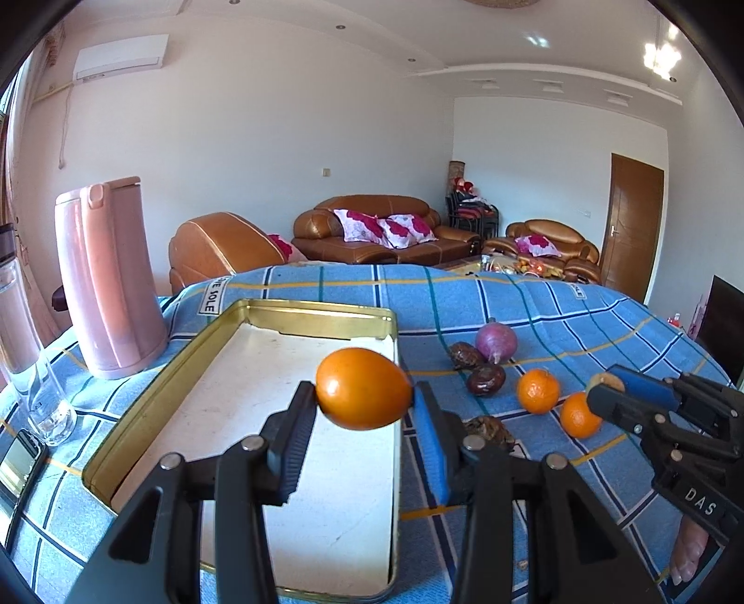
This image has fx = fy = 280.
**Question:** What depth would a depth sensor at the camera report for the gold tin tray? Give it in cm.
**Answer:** Looks like 14.8 cm.

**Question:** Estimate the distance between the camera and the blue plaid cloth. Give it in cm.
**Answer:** Roughly 36.5 cm.

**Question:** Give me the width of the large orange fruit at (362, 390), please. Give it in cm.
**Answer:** 3.8 cm wide.

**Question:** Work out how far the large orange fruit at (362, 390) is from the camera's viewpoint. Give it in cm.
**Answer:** Around 10.3 cm.

